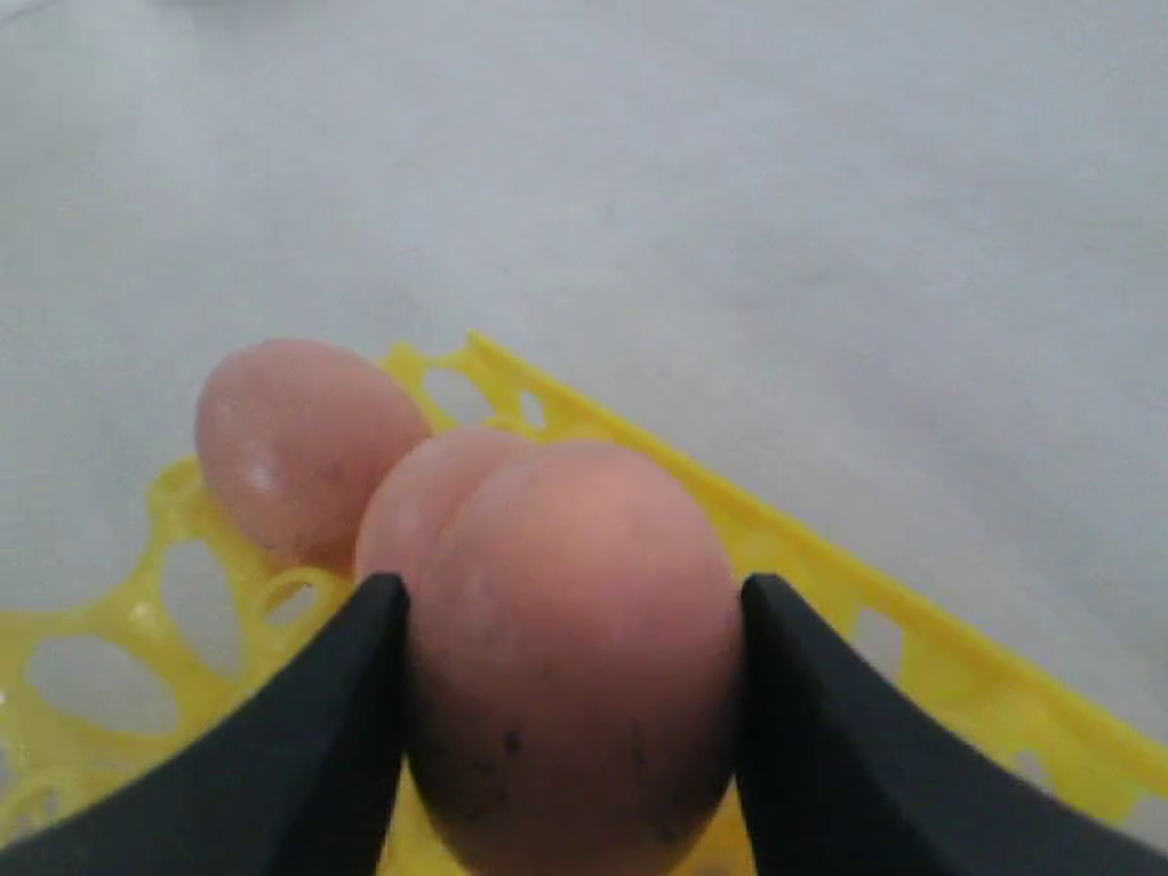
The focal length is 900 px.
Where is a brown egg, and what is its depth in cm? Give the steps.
Location: (577, 619)
Endpoints: (409, 658), (741, 658)
Apparent span = 741 - 409 = 332 px
Real span ≈ 3.8 cm
Depth = focal length · real span / apparent span = 900 · 3.8 / 332 = 10.3 cm
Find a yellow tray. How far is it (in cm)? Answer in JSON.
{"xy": [66, 761], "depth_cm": 19.5}
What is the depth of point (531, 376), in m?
0.264
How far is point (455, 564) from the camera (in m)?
0.101
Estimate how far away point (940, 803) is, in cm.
6.9
